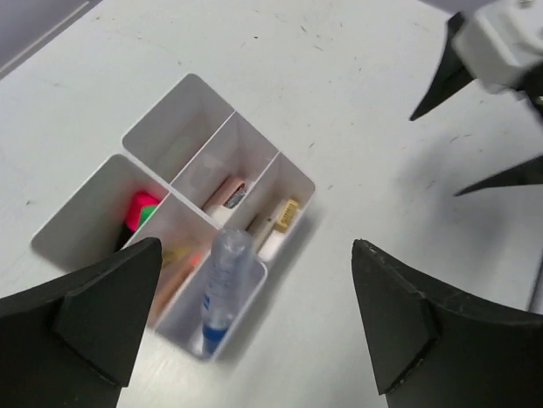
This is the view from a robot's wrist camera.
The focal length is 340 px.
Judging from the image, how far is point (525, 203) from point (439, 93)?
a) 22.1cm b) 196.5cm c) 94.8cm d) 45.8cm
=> a) 22.1cm
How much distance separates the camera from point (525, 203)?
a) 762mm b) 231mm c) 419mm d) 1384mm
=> c) 419mm
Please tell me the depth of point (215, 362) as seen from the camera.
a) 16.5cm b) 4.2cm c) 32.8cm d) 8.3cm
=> c) 32.8cm
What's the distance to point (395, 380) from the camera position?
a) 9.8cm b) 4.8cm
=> a) 9.8cm
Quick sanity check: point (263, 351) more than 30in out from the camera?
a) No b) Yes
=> a) No
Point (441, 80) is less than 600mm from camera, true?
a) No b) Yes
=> b) Yes
